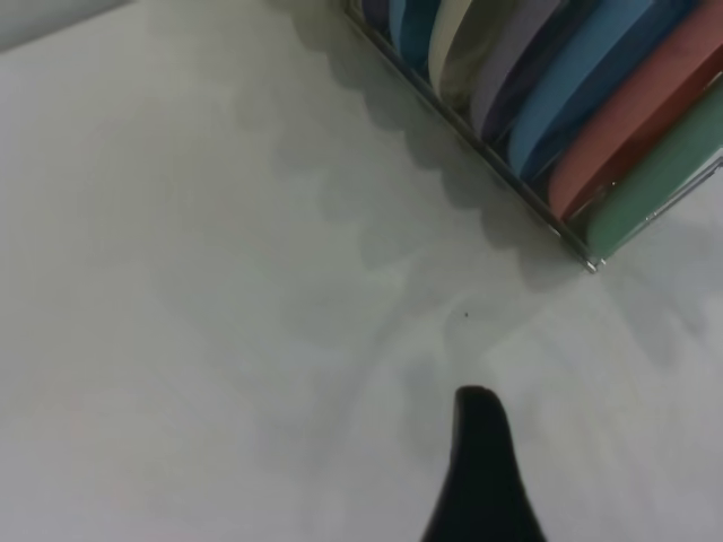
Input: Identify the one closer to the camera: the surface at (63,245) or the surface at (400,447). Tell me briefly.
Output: It looks like the surface at (400,447) is nearer.
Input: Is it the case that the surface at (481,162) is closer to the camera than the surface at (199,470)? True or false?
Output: False
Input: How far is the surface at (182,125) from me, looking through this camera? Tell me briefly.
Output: Somewhere near 15.8 in.
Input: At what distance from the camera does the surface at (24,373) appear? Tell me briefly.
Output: The camera is 12.1 in from the surface at (24,373).
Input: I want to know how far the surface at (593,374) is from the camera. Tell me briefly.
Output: The depth is 17.0 in.
